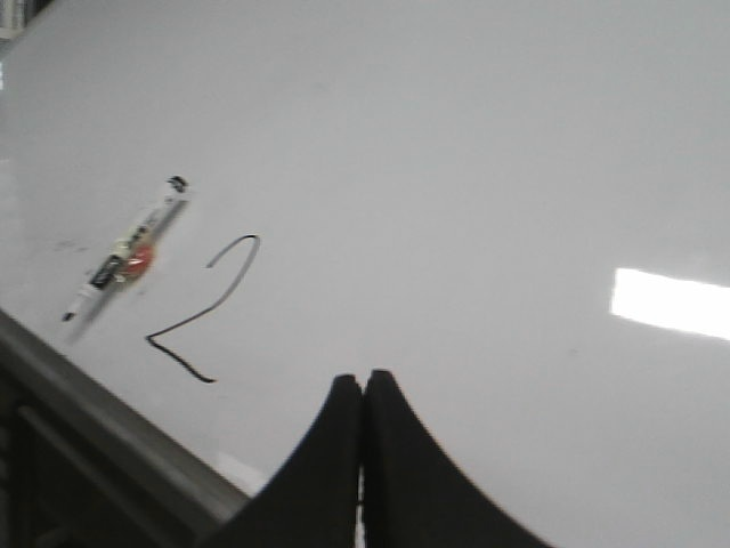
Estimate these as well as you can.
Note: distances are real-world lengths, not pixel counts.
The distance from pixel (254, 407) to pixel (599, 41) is 0.349 meters.
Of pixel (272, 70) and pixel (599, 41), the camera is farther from pixel (272, 70).
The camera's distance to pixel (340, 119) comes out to 0.469 meters.
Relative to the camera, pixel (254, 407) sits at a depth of 0.346 meters.
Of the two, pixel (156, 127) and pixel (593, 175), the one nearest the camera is pixel (593, 175).
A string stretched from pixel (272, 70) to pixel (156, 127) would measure 0.130 meters.
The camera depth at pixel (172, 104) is 0.574 meters.
